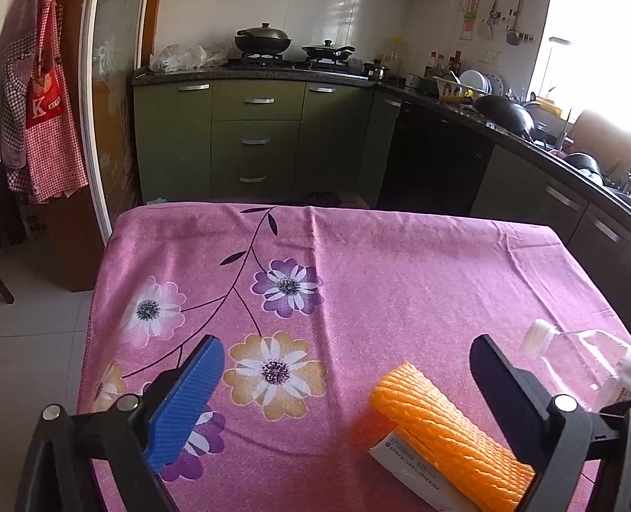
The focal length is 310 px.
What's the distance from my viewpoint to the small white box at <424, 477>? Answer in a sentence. It's roughly 0.129 metres from the lens.
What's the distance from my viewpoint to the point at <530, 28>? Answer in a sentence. It's roughly 0.963 metres from the lens.
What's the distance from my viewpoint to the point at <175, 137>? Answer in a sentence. It's roughly 1.339 metres from the lens.
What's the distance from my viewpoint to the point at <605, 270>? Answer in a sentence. It's roughly 0.548 metres from the lens.
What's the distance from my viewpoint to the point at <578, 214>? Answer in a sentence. It's roughly 0.613 metres from the lens.
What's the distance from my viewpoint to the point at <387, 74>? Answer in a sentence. It's roughly 1.735 metres from the lens.
